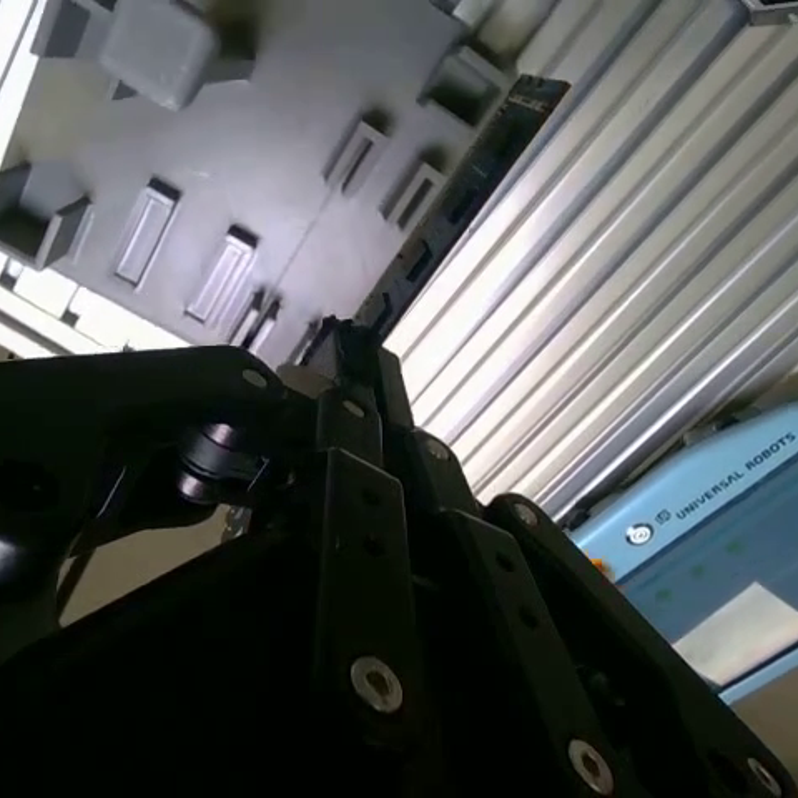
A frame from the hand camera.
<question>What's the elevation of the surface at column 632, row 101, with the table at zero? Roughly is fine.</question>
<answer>It's 0 millimeters up.</answer>
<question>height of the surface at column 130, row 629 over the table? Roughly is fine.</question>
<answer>Its height is 317 millimeters.</answer>
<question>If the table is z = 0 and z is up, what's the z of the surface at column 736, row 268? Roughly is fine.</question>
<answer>Its height is 0 millimeters.</answer>
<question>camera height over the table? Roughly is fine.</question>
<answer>It's 364 millimeters up.</answer>
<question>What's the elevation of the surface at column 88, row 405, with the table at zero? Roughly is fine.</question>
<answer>It's 289 millimeters up.</answer>
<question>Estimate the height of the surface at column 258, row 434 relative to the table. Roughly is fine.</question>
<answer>It's 274 millimeters up.</answer>
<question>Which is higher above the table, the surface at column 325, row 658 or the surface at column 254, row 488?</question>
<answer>The surface at column 325, row 658 is higher.</answer>
